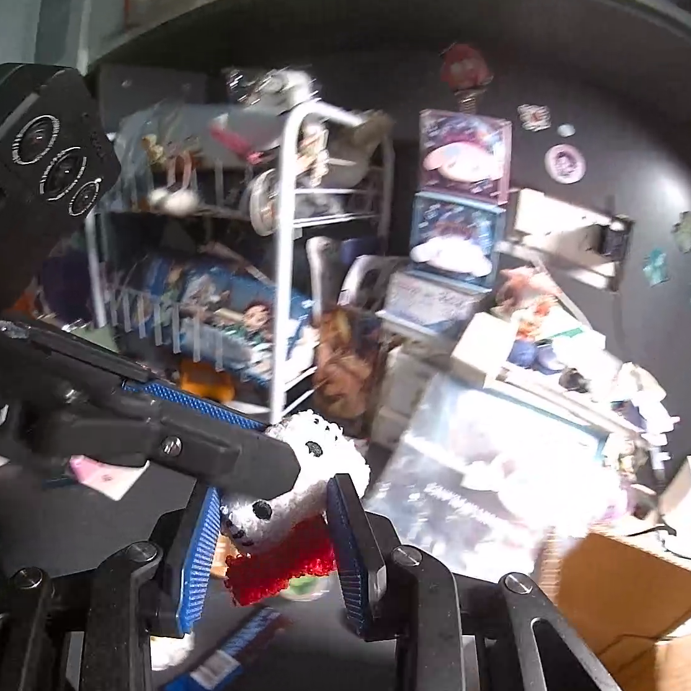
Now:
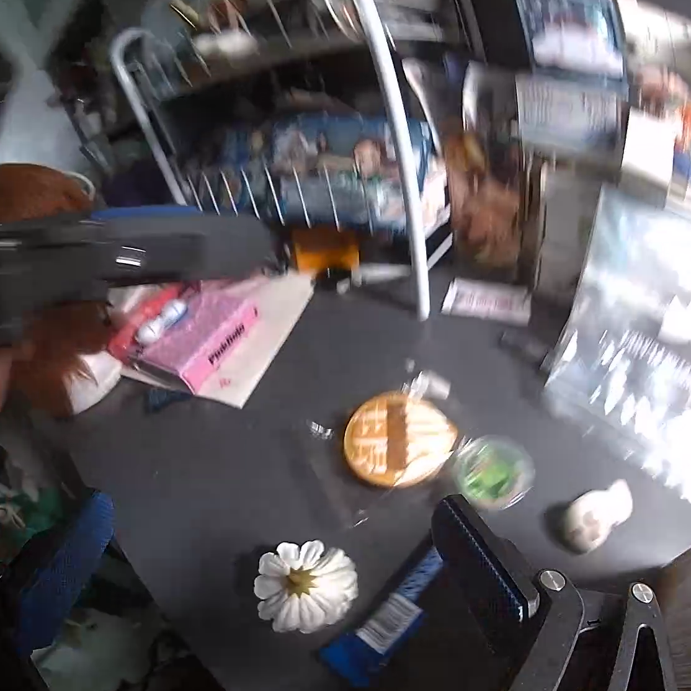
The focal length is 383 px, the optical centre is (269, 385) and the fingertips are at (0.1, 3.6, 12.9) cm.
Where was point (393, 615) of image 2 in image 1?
[218, 664]
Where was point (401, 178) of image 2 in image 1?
[273, 344]
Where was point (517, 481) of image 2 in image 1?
[318, 584]
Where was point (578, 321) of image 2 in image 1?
[393, 473]
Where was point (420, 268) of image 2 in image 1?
[275, 414]
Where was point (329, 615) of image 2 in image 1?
[172, 658]
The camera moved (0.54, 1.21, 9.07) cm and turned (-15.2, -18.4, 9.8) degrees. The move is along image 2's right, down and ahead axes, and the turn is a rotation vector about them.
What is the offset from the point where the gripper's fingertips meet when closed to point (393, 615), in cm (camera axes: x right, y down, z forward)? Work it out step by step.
Same point in image 1: (218, 664)
Lens distortion: too large to triangulate
Depth by eye ~ 16.6 cm
Right of the camera ~ 6.5 cm
Down from the camera ~ 12.0 cm
From the fingertips = (right, down, depth) - fingertips = (6.5, 12.0, 16.6) - (0.1, 3.6, 12.9) = (6.4, 8.4, 3.7) cm
Between the fingers? no
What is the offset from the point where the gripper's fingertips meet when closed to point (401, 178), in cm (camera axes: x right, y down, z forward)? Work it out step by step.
Same point in image 1: (273, 344)
Lens distortion: too large to triangulate
Depth by eye ~ 24.0 cm
Right of the camera ~ 9.7 cm
Down from the camera ~ -15.2 cm
From the fingertips = (right, down, depth) - fingertips = (9.7, -15.2, 24.0) - (0.1, 3.6, 12.9) = (9.6, -18.8, 11.1) cm
Between the fingers? no
